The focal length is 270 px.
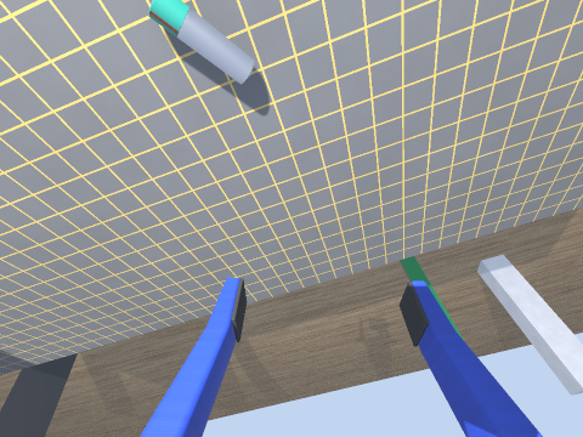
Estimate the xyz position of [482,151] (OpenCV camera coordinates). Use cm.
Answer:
(15.2, -5.4, 22.1)

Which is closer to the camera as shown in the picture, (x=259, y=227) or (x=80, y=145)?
(x=80, y=145)

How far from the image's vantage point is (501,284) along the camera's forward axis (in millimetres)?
1754

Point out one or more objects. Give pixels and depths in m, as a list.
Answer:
- battery (202, 38): 0.128 m

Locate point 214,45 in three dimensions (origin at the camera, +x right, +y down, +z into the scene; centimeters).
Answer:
(-3.8, -8.4, 13.1)

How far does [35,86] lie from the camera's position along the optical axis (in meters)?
0.143

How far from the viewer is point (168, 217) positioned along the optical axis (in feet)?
0.721

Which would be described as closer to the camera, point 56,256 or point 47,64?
point 47,64

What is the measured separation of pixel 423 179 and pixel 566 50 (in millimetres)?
111

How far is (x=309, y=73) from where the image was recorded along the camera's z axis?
0.160 metres

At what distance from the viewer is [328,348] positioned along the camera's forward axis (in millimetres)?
2682

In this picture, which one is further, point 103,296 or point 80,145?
point 103,296

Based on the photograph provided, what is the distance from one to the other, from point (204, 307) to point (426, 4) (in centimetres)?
33.7

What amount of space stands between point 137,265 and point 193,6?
217 millimetres

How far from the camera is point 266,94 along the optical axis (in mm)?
164

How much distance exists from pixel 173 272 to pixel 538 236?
2.286m

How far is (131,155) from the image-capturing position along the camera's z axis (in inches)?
7.02

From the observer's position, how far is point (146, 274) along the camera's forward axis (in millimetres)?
266
